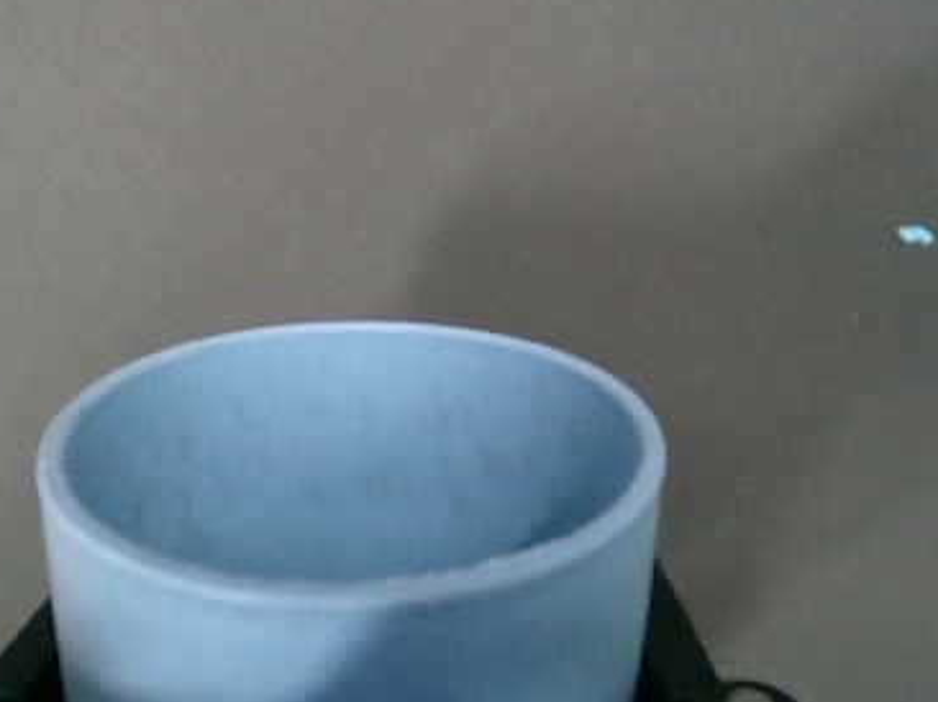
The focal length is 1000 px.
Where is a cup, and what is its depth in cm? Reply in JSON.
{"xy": [347, 546], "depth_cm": 15.9}
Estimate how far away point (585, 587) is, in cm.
9.8
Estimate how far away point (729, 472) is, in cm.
21.8
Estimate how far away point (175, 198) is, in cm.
20.9
